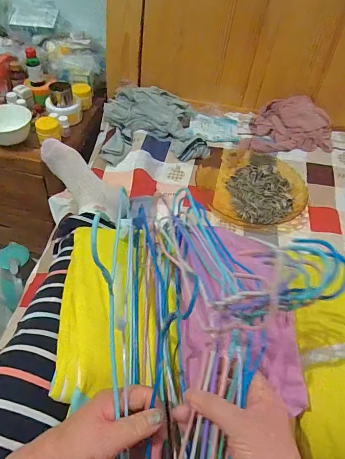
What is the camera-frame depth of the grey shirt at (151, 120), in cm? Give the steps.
Edges: (99, 151), (210, 151)
Physical span parallel to the image plane ≈ 29.4 cm
Span in the image = 210 − 99 = 111 px
Focal length ≈ 340 px
Depth = focal length × physical span ÷ span in the image = 340 × 29.4 ÷ 111 = 90.1 cm
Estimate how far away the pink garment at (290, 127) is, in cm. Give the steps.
Edges: (239, 142), (331, 140)
Physical span parallel to the image plane ≈ 25.4 cm
Span in the image = √((331 − 239)² + (142 − 140)²) = 92 px
Depth = focal length × physical span ÷ span in the image = 340 × 25.4 ÷ 92 = 93.9 cm
